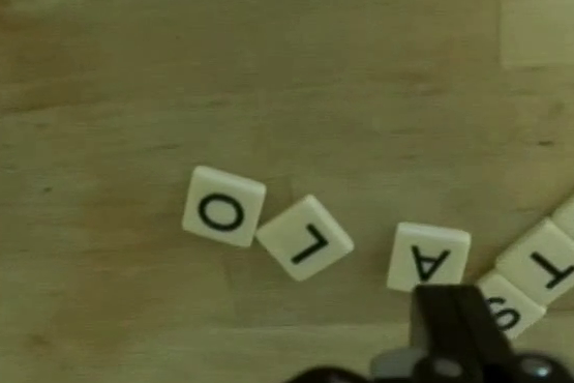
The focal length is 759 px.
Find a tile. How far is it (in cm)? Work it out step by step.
Position in the image: (428, 254)
Edge pixels: (391, 253), (464, 267)
Span in the image = √((464 − 391)² + (267 − 253)²) = 74 px
Real span ≈ 1.9 cm
Depth = focal length × real span ÷ span in the image = 759 × 1.9 ÷ 74 = 19.5 cm
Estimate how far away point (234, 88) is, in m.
0.178
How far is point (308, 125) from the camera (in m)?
0.181
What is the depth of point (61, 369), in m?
0.234
